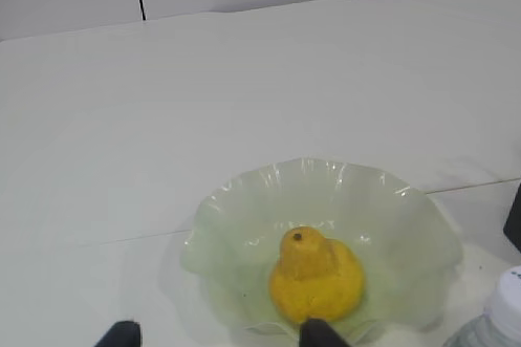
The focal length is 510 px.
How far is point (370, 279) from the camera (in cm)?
45.0
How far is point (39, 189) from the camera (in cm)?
60.7
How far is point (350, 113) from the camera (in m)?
0.66
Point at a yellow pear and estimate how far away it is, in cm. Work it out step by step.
Pixel: (316, 281)
Edge pixels: (275, 266), (362, 296)
Size in pixels = √((362 - 275)² + (296 - 266)²) = 92 px
Real size ≈ 6.9 cm
Distance from the camera = focal length × real size / size in pixels = 510 × 6.9 / 92 = 38.2 cm
